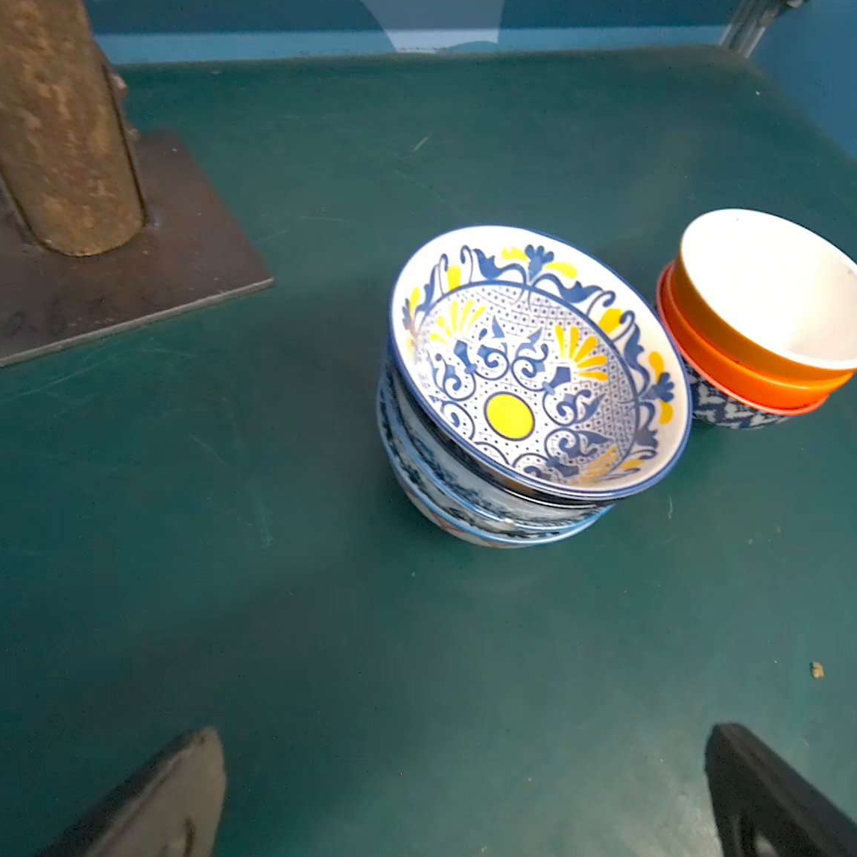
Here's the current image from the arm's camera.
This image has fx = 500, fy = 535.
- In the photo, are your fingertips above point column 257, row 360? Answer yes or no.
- No.
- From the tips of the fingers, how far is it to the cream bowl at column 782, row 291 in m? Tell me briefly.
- I estimate 0.304 m.
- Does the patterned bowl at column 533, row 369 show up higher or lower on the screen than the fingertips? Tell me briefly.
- In the 2D image, the patterned bowl at column 533, row 369 appears higher than the fingertips.
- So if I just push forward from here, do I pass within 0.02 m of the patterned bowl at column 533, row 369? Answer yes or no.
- No.
